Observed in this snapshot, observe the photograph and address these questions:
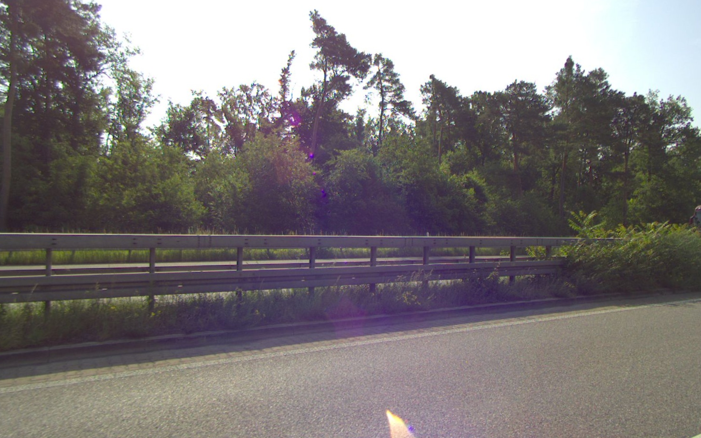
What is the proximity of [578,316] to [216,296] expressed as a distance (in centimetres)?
627

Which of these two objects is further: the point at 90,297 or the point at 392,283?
the point at 392,283

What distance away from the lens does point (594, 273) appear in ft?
36.5

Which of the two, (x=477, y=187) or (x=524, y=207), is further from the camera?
(x=524, y=207)

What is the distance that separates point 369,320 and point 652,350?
3778 mm

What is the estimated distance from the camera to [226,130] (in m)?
55.0

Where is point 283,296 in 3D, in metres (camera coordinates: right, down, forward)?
(-1.09, 1.21, 7.54)

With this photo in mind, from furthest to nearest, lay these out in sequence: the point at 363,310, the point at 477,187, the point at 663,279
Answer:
the point at 477,187 > the point at 663,279 > the point at 363,310

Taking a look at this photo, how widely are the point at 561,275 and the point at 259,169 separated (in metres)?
28.9

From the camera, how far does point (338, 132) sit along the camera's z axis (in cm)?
4616

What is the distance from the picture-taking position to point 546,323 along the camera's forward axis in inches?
303

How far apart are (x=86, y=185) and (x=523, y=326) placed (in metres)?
30.0

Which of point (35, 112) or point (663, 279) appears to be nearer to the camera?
point (663, 279)

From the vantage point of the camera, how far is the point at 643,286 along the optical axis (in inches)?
469

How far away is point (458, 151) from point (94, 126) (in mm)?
48754

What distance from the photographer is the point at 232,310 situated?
6401mm

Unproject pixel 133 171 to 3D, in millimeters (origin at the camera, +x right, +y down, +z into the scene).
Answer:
(-16599, -3510, 35399)

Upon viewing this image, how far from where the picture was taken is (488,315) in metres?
8.21

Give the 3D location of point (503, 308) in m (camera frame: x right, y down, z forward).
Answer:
(2.91, 1.64, 9.04)

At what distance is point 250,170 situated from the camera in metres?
36.7

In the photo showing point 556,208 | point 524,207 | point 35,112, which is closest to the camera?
point 35,112

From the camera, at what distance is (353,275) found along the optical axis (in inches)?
332

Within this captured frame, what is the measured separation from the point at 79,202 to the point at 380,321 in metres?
29.4
